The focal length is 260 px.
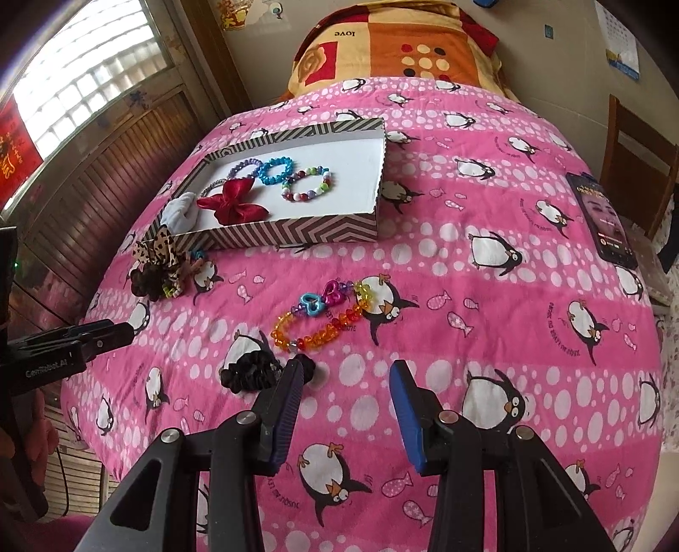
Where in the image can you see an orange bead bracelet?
(323, 325)

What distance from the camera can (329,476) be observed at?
14.7 centimetres

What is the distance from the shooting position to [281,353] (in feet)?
0.669

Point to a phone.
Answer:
(603, 220)

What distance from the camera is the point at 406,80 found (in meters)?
0.379

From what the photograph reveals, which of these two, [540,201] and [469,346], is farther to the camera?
[540,201]

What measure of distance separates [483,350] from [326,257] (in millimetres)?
159

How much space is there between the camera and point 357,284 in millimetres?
216

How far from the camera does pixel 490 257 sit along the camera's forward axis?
207mm

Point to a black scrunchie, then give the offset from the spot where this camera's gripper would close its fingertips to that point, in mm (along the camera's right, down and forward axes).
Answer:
[251,374], offset (-70, 19, 56)

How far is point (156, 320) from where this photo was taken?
0.831 feet

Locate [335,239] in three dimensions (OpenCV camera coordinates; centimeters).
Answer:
(-0.7, -5.8, 24.2)

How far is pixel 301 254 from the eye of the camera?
0.823 ft

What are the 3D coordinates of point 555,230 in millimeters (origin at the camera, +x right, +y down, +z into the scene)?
(232, -77, 207)

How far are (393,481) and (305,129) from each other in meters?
0.447

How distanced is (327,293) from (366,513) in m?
0.173

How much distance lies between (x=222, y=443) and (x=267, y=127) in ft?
1.877

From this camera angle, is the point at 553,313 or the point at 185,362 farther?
the point at 185,362

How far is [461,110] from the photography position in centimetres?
33.2

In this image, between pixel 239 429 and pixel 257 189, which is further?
pixel 257 189
